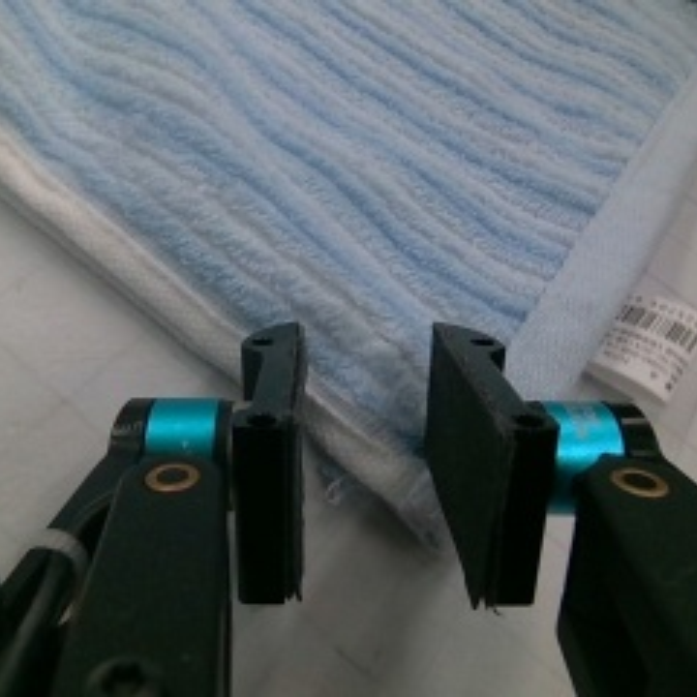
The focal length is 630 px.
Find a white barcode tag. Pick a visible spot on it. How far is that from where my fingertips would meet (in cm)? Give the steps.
Where the fingertips would meet: at (359, 390), depth: about 11.4 cm
White barcode tag: at (651, 341), depth: about 14.6 cm
Forward = object depth - fingertip depth = 14.6 - 11.4 = 3.2 cm
Right of the fingertips: about 7.1 cm
Down from the fingertips: about -0.9 cm
Straight-line distance = sqrt(forward^2 + right^2 + down^2) = sqrt(3.2^2 + 7.1^2 + (-0.9)^2) = 7.8 cm
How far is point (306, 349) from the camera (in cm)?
10.7
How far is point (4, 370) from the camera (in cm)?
10.7
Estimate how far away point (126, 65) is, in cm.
14.4
